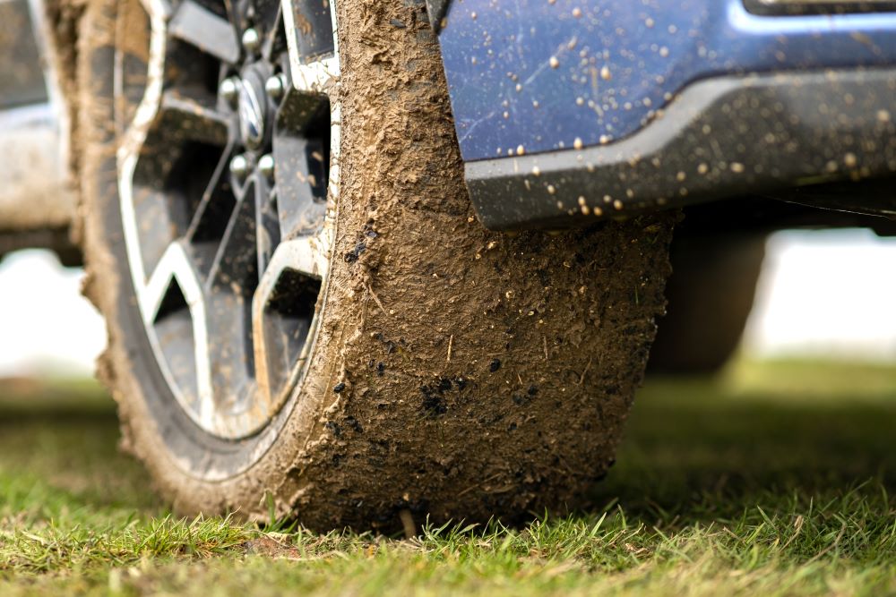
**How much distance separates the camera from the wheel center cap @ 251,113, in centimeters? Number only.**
115.7

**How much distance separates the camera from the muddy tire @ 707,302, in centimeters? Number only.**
222.2

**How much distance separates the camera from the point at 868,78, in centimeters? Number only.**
87.2

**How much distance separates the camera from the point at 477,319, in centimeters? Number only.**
101.8

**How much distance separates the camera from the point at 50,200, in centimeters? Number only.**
144.3

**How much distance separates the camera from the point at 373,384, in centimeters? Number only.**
102.9

